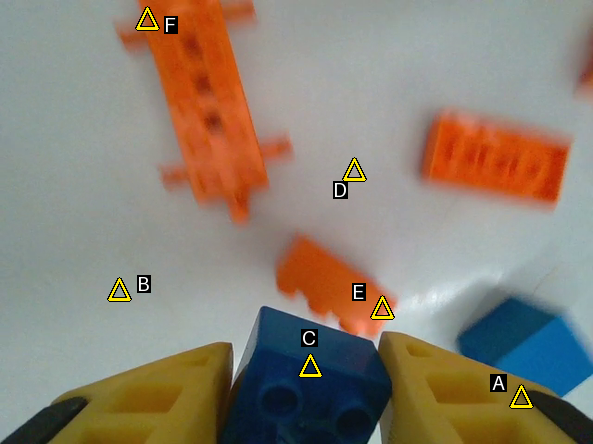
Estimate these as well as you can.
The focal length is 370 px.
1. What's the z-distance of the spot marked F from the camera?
5.7 inches
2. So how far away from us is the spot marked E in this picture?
5.8 inches
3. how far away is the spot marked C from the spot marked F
5.8 inches
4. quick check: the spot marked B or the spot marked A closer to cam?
The spot marked A
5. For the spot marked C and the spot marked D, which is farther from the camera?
The spot marked D
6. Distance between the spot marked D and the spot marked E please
2.6 inches
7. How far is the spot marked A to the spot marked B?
6.4 inches
